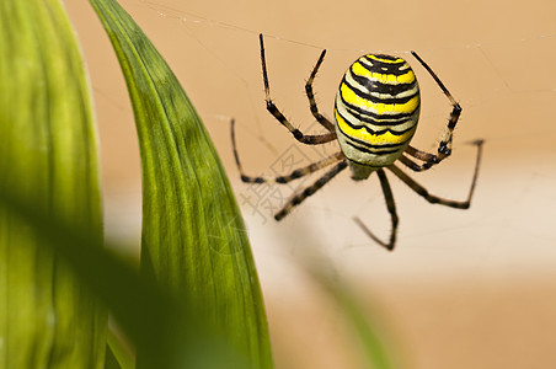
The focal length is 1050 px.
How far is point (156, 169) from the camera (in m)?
0.10
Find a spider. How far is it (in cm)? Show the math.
Position in the image: (367, 133)
Opposite edges: (231, 130), (482, 140)
Span in the image = √((482 − 231)² + (140 − 130)²) = 251 px
True span ≈ 3.3 cm
Distance = focal length × true span / span in the image = 1050 × 3.3 / 251 = 13.8 cm
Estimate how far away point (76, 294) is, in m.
0.09
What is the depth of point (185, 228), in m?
0.10
